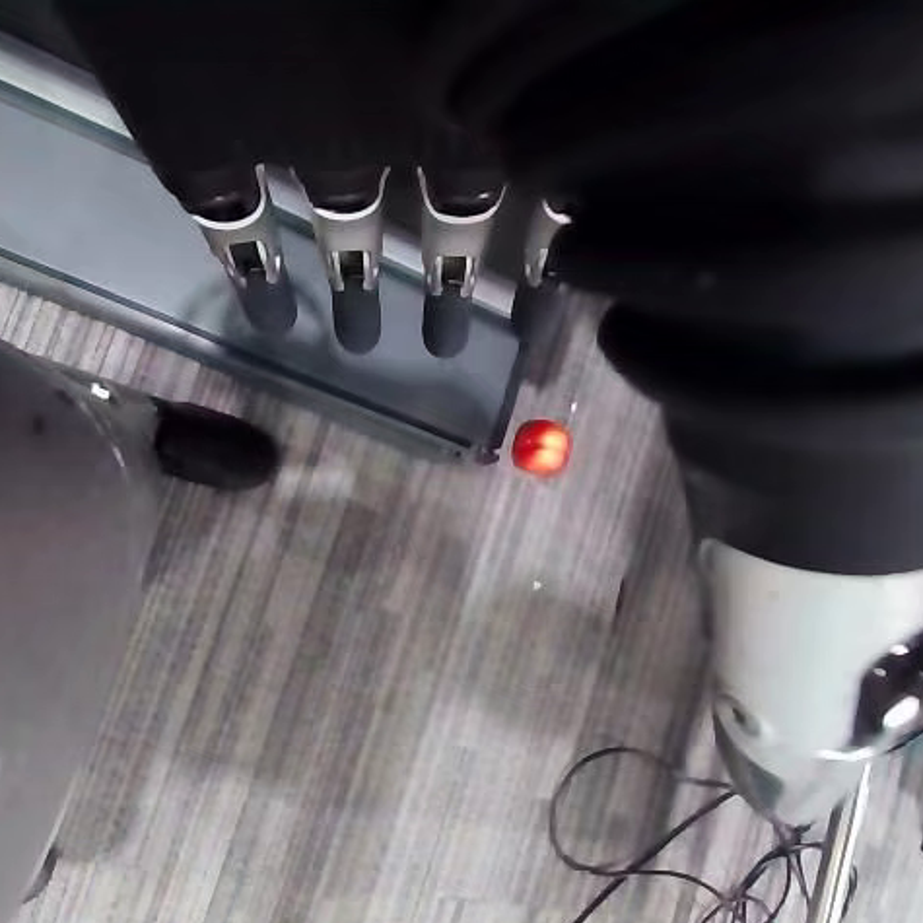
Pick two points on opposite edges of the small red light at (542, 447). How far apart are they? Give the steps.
True size ≈ 6.1 cm
Endpoints: (542, 418), (542, 477)
Size in pixels = 477 - 418 = 59 px
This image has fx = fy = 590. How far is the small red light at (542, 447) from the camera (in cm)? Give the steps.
Depth = focal length · true size / size in pixels = 590 · 6.1 / 59 = 61.0 cm
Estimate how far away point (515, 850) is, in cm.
66.5
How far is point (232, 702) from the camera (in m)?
0.562
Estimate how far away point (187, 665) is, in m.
0.548
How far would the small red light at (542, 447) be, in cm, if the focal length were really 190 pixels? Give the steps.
Depth = focal length · true size / size in pixels = 190 · 6.1 / 59 = 19.6 cm
